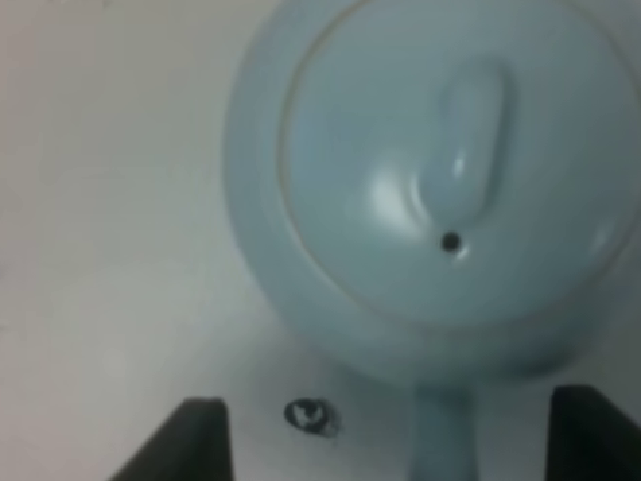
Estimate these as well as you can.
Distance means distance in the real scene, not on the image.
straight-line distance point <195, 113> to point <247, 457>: 7.8 centimeters
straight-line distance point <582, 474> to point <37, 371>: 13.1 centimeters
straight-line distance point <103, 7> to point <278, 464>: 11.0 centimeters
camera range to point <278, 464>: 18.5 centimeters
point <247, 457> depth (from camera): 18.5 centimeters
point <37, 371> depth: 19.0 centimeters
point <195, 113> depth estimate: 18.5 centimeters
